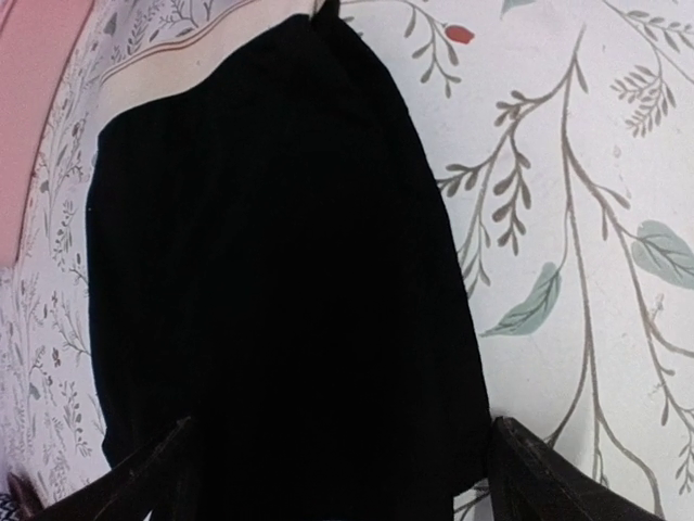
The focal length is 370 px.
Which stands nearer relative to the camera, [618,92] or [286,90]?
[618,92]

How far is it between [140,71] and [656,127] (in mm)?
251

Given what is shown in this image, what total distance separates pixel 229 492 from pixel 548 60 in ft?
0.645

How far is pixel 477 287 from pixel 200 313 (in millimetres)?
101

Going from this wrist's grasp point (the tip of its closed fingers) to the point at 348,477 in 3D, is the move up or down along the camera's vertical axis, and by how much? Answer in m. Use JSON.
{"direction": "down", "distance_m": 0.022}

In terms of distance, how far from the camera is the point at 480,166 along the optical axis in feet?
0.334

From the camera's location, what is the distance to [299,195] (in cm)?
12.1

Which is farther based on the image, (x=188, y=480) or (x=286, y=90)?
(x=286, y=90)

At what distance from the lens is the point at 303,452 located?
115 millimetres

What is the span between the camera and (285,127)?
0.410 feet

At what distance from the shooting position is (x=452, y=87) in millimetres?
106

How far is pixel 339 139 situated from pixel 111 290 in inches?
5.36

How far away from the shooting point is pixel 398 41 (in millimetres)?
114

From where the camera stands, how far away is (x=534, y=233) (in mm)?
95

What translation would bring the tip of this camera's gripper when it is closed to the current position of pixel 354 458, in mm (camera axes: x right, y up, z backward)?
(3, -14, -15)

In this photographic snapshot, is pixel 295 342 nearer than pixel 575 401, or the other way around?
pixel 575 401

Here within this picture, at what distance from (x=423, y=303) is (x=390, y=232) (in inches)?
0.90

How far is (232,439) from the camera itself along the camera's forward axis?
126 mm

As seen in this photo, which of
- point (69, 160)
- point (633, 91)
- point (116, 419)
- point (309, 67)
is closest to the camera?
point (633, 91)

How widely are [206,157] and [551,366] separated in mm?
144

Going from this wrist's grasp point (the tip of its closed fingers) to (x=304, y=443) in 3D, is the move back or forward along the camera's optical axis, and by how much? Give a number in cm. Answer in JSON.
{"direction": "forward", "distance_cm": 2.1}

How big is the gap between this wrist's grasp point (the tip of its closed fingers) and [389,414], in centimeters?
1.8

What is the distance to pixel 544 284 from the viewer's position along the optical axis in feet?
0.304

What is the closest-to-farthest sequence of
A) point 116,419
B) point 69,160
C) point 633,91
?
point 633,91 → point 116,419 → point 69,160

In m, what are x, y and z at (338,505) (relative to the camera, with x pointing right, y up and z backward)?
(-0.002, -0.088, -0.111)

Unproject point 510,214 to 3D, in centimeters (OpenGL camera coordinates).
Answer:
(4.7, 1.2, -9.8)

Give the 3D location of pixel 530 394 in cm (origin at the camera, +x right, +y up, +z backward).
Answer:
(5.4, -4.0, -9.2)
